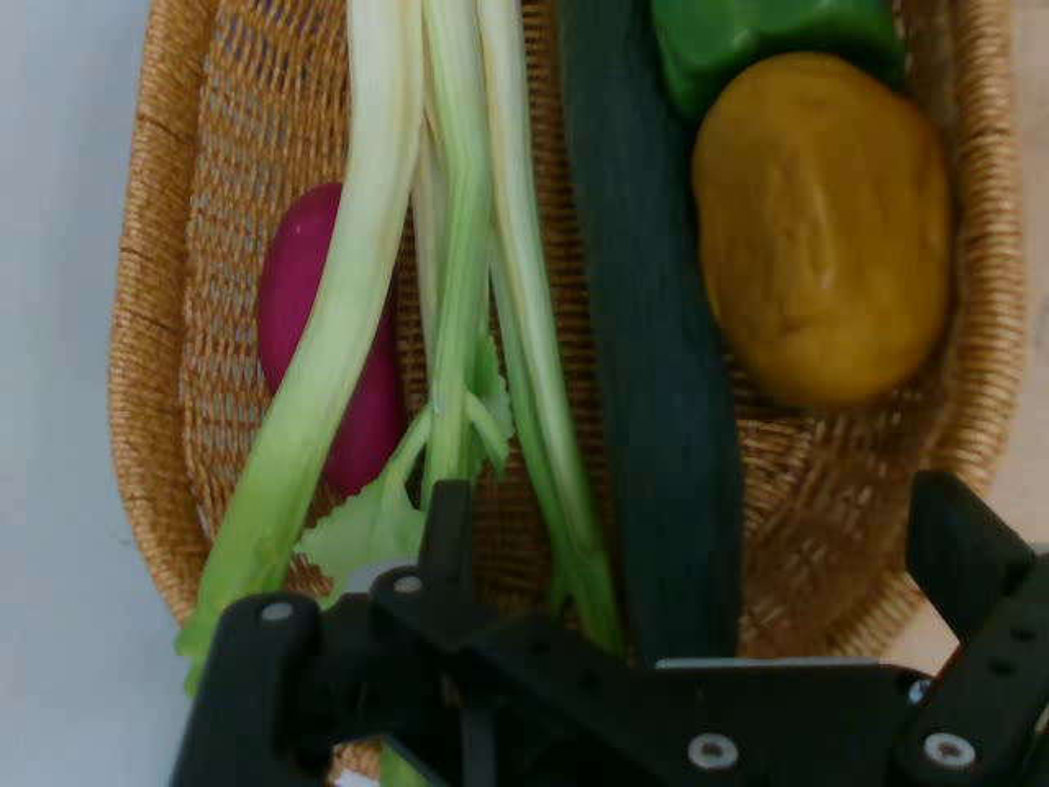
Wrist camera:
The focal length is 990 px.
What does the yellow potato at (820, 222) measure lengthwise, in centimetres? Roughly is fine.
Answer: 9 centimetres
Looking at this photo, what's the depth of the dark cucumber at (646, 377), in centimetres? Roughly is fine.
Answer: 26 centimetres
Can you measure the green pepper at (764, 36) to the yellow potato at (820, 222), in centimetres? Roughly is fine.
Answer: 6 centimetres
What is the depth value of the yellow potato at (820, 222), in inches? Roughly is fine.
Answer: 10 inches
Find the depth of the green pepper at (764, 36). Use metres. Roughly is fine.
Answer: 0.27 metres
